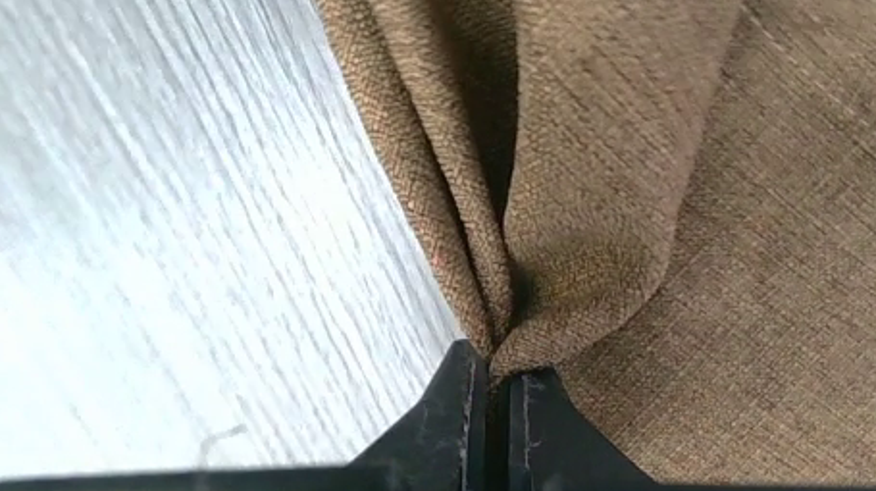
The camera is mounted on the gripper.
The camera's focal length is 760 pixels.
side shift to align with the tan-brown cloth napkin at column 744, row 97:
43 millimeters right
approach-axis distance from the fingertips to the tan-brown cloth napkin at column 744, row 97:
29 millimeters
